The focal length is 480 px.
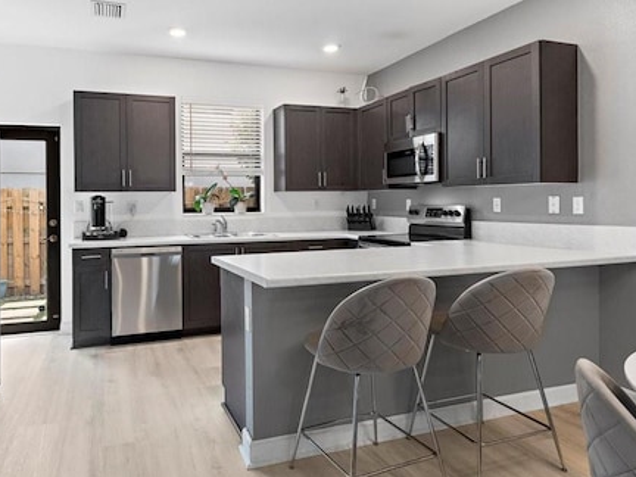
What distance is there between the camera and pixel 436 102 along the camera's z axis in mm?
4180

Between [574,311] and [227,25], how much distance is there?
11.1 ft

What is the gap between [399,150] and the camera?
4686 millimetres

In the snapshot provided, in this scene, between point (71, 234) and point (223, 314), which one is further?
point (71, 234)

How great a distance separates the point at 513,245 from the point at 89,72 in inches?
164

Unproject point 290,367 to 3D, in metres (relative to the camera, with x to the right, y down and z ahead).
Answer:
(-0.14, 0.64, 2.39)

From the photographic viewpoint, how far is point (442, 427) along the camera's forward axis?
2803mm

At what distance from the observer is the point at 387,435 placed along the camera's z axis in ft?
8.72

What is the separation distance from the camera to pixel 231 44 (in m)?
4.50

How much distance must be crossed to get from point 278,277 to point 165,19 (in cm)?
290

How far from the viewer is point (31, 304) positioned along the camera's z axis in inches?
178

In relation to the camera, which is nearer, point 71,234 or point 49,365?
point 49,365

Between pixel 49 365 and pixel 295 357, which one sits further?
pixel 49 365

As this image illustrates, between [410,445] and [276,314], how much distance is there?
1016mm

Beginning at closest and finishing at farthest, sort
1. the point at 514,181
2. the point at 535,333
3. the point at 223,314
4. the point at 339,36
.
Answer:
the point at 535,333 → the point at 223,314 → the point at 514,181 → the point at 339,36

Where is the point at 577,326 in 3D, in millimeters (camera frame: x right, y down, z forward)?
(1612, 545, 3237)

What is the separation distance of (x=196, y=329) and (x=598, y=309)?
3.21 m

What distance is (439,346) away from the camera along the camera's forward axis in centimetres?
280

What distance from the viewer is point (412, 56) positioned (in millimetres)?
5062

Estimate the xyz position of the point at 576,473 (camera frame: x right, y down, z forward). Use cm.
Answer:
(117, 107, 239)

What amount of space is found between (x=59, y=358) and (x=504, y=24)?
14.9ft

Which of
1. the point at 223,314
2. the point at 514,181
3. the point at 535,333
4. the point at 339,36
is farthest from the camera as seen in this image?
the point at 339,36

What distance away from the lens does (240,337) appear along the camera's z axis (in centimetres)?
252
